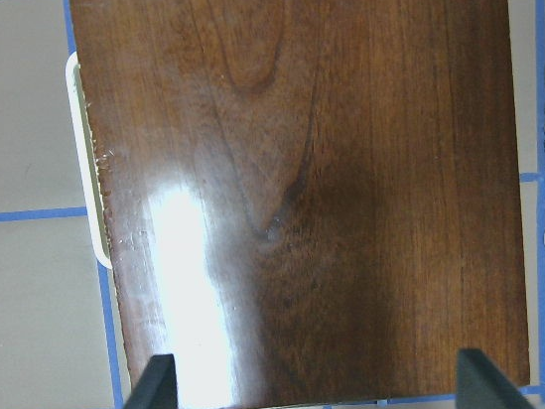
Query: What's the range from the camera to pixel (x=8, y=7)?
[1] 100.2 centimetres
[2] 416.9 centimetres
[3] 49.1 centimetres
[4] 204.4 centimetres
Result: [3]
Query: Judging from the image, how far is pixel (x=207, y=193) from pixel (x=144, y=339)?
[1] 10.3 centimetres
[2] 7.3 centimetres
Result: [1]
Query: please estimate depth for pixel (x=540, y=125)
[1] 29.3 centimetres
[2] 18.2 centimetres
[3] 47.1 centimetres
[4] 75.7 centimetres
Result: [3]
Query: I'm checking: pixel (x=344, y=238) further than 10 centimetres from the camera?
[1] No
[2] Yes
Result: [2]
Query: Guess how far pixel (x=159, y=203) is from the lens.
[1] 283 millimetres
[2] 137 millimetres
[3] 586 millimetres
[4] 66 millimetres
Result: [1]
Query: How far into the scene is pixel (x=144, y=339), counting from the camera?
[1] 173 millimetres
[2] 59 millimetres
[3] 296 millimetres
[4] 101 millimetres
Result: [3]
